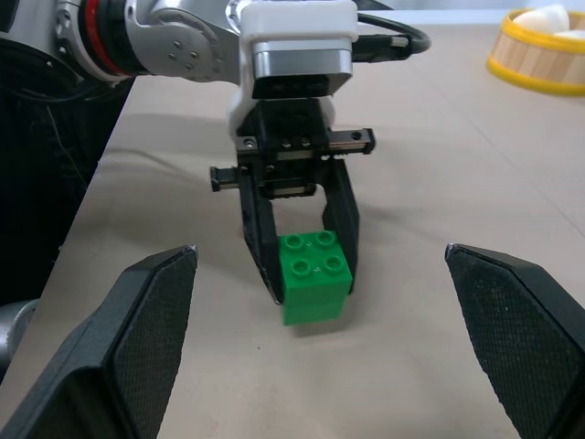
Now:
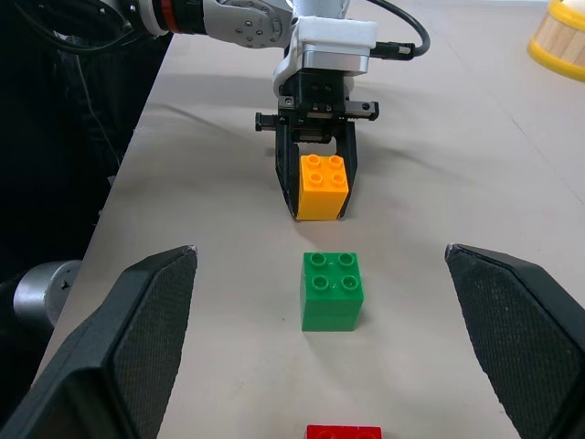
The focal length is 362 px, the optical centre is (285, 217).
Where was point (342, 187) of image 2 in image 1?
moved
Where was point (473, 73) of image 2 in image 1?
[436, 91]
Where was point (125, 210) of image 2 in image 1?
[85, 247]
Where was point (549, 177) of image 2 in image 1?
[517, 184]
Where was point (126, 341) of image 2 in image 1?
on the gripper
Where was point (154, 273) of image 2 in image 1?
on the gripper
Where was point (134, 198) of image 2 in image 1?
[95, 234]
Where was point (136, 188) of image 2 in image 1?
[98, 224]
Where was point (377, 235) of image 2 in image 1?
hidden
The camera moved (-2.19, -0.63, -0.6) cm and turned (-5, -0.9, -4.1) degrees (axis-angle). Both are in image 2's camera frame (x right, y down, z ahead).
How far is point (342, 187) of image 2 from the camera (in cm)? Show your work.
Same point in image 1: it moved, so can't triangulate
Depth ~ 24.1 cm
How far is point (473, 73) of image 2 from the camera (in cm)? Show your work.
Same point in image 1: (436, 91)
Lens distortion: small
With the camera's turn undone = (436, 91) rotated by (5, 0.9, 4.1) degrees = (458, 65)
Parallax in x = 458 - 473 = -15 px
Pixels from centre = 458 - 285 = 173 px
Depth = (focal length * move right - pixels from centre * move ahead) / parallax = (362 * (-2.19) - 173 * (-0.6)) / (-15) = (-792.78 - (-103.8)) / (-15) = -688.98 / (-15) = 45.9 cm
